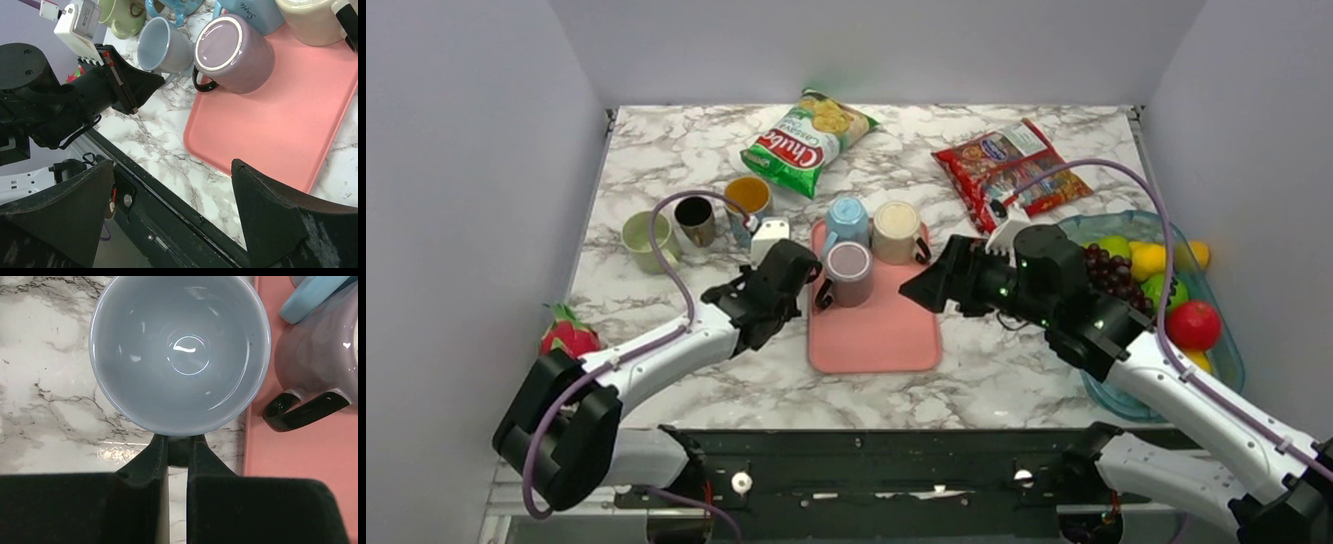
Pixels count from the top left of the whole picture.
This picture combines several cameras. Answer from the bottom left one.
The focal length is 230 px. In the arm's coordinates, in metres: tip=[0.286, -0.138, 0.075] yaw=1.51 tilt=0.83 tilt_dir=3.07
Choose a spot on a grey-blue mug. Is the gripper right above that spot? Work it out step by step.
Grey-blue mug: pixel (180, 354)
Where the gripper would land: (184, 422)
Error right in the image ≈ -0.002 m
Error up in the image ≈ 0.050 m
Image right, in the arm's axes = (cos(yaw), sin(yaw)) = (cos(1.51), sin(1.51)) = (0.061, 0.998)
Image up, in the arm's axes = (-sin(yaw), cos(yaw)) = (-0.998, 0.061)
Move = error right · image right + error up · image up = -0.002 · (0.061, 0.998) + 0.050 · (-0.998, 0.061) = (-0.050, 0.001) m
Target = tip + move = (0.286, -0.138) + (-0.050, 0.001) = (0.236, -0.137) m
Length of the move = √((-0.050)² + 0.001²) = 0.050 m
Lined up (within 0.02 m)? 0.050 ≥ 0.02, so no
